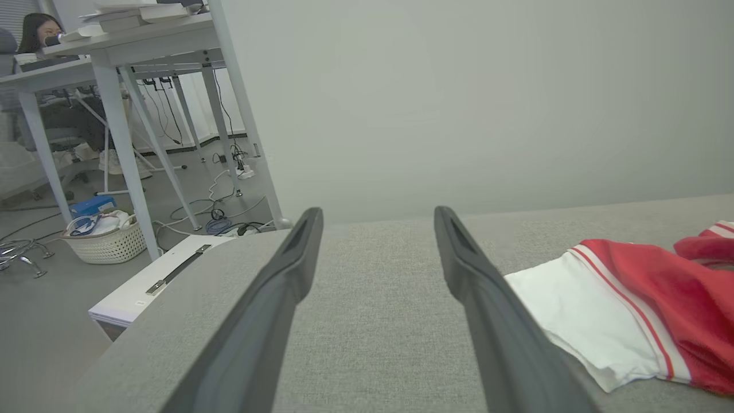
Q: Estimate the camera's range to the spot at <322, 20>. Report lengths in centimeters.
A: 53cm
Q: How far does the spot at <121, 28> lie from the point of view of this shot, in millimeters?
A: 654mm
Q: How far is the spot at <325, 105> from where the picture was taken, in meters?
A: 0.61m
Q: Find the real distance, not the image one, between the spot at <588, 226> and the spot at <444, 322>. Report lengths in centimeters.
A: 27cm
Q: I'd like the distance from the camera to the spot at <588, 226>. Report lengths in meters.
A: 0.38m
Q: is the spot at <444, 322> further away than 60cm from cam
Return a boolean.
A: False
